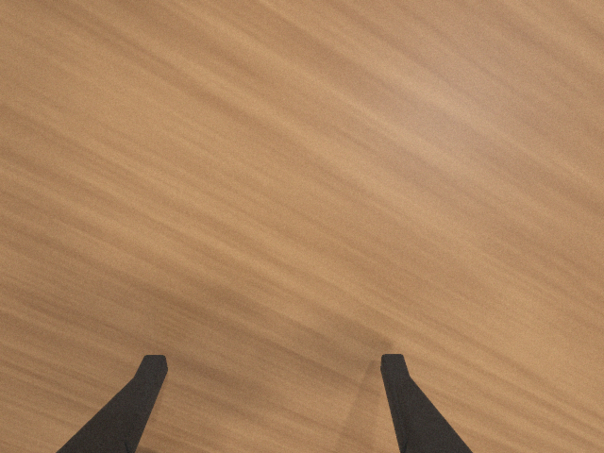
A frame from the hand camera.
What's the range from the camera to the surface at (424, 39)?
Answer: 4.1 in
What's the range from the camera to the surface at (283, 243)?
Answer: 5.0 in
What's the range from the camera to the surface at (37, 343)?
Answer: 5.6 in
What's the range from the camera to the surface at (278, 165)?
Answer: 4.6 in
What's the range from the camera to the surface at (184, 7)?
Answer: 4.0 in
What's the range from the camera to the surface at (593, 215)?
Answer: 4.9 in
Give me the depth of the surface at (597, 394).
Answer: 5.9 in
